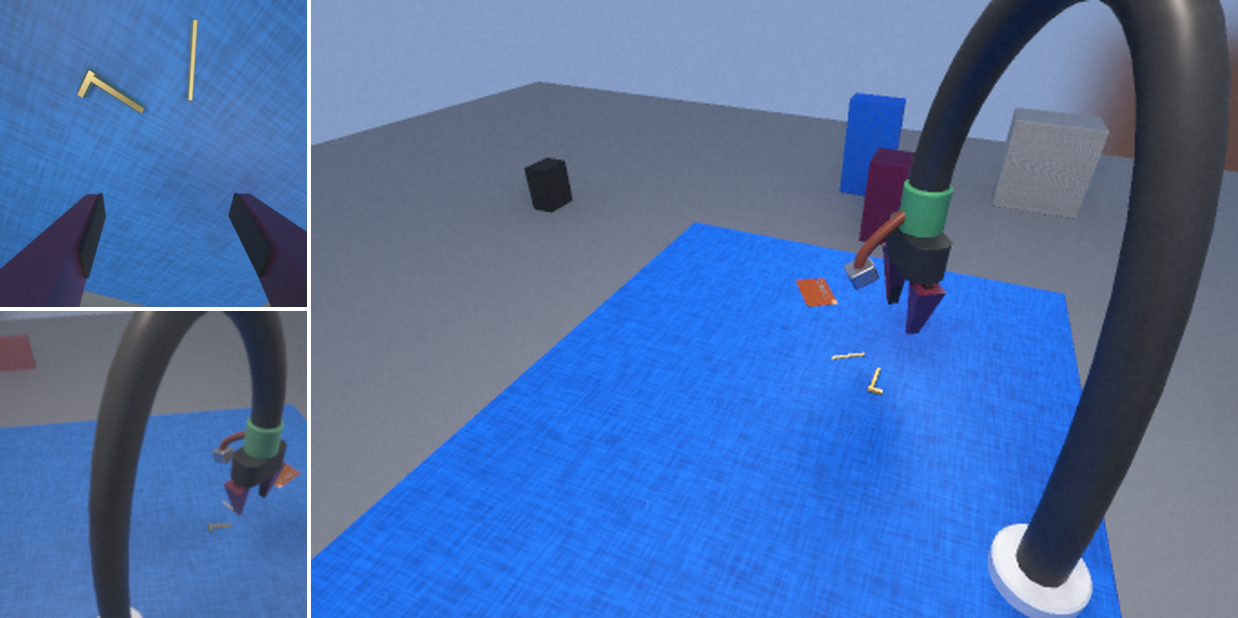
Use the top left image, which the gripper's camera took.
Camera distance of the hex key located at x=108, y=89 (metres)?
0.141
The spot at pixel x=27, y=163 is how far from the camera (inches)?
6.9
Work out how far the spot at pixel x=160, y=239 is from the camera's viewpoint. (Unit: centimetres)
23.1
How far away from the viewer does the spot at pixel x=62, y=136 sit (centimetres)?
16.4
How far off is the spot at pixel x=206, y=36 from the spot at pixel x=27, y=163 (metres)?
0.183
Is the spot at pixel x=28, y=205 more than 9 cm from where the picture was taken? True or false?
true
